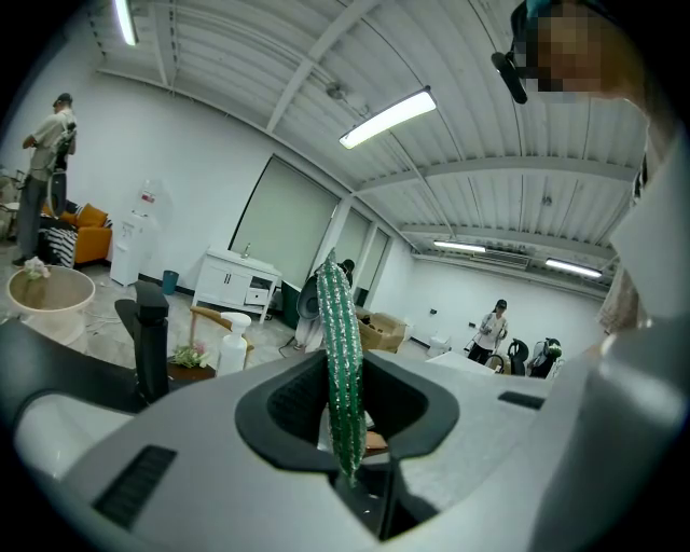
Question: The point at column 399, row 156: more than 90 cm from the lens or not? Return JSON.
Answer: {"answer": true}

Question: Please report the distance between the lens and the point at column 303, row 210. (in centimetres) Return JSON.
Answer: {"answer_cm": 287}

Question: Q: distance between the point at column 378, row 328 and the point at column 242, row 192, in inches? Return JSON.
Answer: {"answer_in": 124}

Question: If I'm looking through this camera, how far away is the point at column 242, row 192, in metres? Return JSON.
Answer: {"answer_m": 2.11}

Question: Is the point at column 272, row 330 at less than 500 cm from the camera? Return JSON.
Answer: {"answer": true}

